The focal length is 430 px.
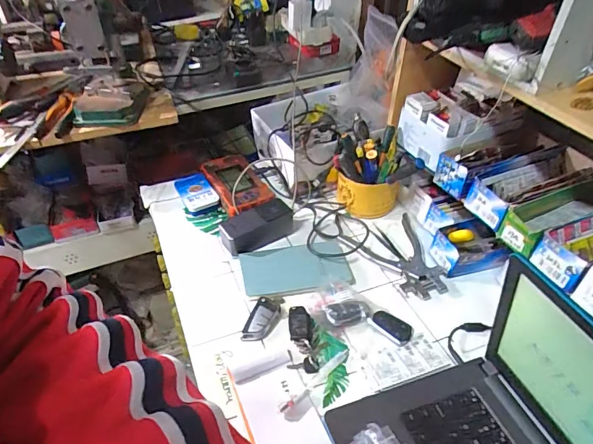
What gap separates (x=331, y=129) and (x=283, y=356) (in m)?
0.448

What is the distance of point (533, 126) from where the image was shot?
2.398 ft

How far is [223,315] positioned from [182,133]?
767 mm

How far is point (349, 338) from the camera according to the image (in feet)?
2.010

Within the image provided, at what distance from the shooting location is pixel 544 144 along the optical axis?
2.438 feet

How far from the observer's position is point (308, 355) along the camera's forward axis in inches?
23.39

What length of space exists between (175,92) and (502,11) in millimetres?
593

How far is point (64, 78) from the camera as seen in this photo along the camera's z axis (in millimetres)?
867

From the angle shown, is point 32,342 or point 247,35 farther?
point 247,35

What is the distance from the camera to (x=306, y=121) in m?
0.871

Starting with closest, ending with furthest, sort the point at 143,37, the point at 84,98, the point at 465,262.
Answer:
the point at 465,262, the point at 84,98, the point at 143,37

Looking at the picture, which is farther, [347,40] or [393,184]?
[347,40]

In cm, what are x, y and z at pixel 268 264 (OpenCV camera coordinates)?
(-4.7, 7.0, 70.3)

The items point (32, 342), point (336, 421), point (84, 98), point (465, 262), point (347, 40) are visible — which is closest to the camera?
point (32, 342)

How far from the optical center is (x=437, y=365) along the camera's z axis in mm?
592

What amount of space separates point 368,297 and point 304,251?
0.133 m

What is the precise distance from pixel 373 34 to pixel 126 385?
80.8 centimetres

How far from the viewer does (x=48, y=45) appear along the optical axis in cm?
86.3

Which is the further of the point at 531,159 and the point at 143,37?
the point at 143,37

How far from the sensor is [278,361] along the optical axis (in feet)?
1.932

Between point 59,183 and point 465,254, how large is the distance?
891 millimetres

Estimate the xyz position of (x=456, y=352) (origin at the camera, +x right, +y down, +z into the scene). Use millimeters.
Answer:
(221, 182, 612)

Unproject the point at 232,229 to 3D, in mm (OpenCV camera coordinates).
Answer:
(-112, 13, 731)
